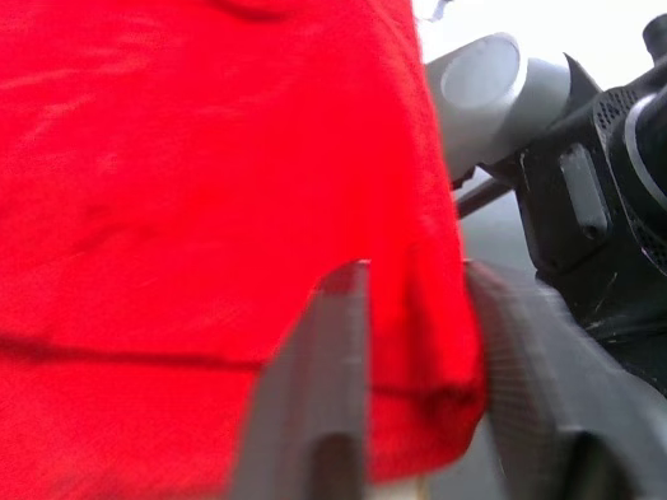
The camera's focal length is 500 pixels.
Of the two, the surface at (350, 389) and the surface at (385, 236), which is closest to the camera?
The surface at (350, 389) is nearer the lens.
Depth reading at the surface at (17, 377)?
Somewhere near 10.0 cm.
distance from camera to the surface at (89, 260)?
The camera is 10.9 cm from the surface at (89, 260).
Out of the surface at (66, 228) and the surface at (516, 347), which one is the farther away?
The surface at (66, 228) is farther.
Depth reading at the surface at (339, 331)?
It's about 7.2 cm away.
